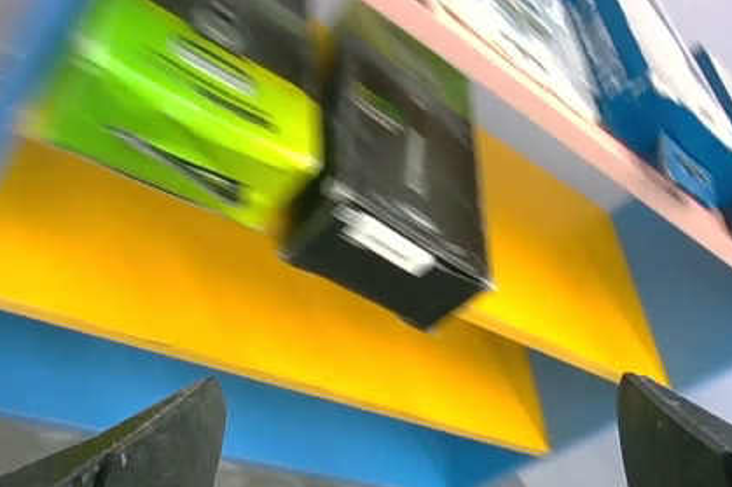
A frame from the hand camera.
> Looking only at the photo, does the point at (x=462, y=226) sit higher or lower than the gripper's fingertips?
Higher
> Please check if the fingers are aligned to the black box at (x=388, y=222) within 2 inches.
No
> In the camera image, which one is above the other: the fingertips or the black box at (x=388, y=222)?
The black box at (x=388, y=222)
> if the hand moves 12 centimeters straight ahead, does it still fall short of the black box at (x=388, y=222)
Yes
